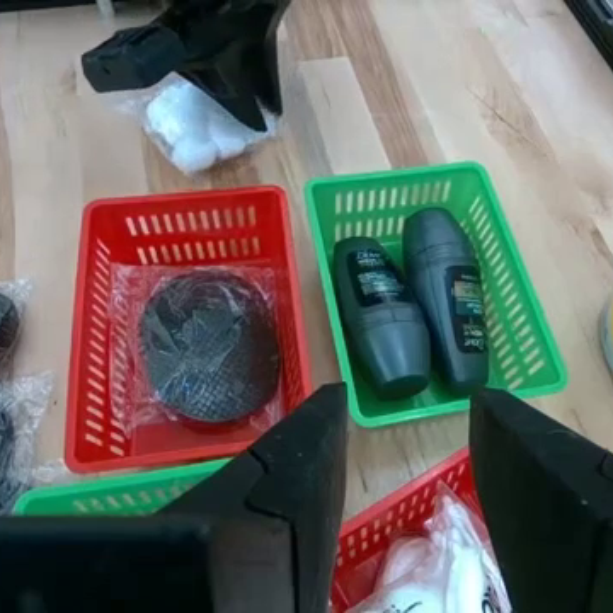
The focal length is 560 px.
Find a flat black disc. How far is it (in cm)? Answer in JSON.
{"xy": [206, 348], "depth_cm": 30.5}
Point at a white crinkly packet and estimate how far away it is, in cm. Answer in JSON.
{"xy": [194, 126], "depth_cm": 38.0}
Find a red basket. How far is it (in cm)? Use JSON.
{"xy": [397, 509], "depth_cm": 24.9}
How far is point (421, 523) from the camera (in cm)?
27.8
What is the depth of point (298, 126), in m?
0.42
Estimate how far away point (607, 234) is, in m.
0.40
